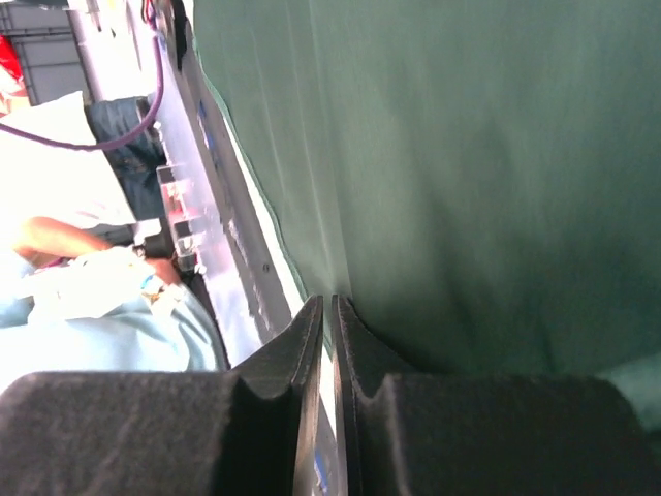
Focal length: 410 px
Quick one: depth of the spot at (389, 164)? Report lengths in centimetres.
Approximately 9.3 centimetres
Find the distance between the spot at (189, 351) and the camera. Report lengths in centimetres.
Approximately 93.1 centimetres
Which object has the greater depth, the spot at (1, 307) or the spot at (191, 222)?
The spot at (1, 307)
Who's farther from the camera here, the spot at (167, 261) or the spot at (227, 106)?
The spot at (167, 261)
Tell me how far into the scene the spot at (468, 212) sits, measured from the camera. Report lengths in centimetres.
Approximately 7.4 centimetres
